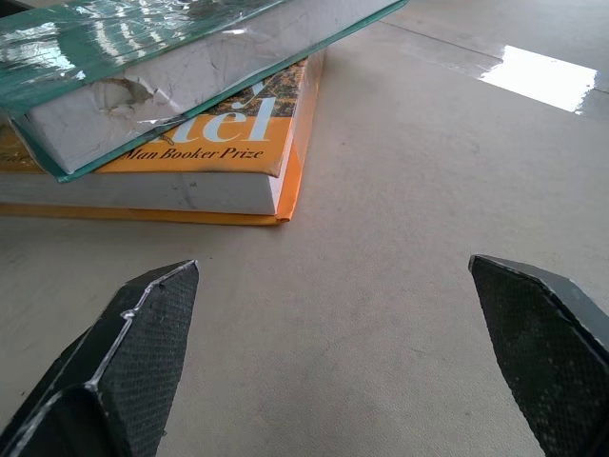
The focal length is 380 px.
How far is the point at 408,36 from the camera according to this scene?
0.28 m

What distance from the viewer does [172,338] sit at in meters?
0.08

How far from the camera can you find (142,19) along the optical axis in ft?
0.60

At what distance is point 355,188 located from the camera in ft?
0.56

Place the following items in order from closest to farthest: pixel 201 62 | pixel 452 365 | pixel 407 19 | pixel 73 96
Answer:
pixel 452 365 → pixel 73 96 → pixel 201 62 → pixel 407 19

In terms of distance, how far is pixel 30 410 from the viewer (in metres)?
0.05

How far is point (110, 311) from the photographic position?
0.224 feet

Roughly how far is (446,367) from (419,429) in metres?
0.02

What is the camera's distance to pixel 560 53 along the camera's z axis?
244mm

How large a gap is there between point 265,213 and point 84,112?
8.0 cm

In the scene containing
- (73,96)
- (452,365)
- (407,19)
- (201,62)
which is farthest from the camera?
(407,19)

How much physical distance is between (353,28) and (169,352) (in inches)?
8.04

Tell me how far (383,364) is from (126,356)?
8.0 centimetres

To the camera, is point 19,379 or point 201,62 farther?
point 201,62

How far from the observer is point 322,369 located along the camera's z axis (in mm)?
118

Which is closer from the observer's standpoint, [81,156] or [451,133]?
[81,156]

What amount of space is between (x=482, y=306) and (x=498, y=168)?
0.10 metres

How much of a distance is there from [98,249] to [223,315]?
70 millimetres

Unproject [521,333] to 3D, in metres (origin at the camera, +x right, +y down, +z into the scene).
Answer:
(0.046, 0.022, 0.077)

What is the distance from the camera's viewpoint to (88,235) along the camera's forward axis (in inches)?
6.65

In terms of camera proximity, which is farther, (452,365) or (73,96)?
(73,96)

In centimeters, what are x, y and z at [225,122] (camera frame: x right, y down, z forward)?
(-3.3, -4.7, 16.8)

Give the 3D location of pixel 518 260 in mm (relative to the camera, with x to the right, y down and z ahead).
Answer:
(80, 12, 136)
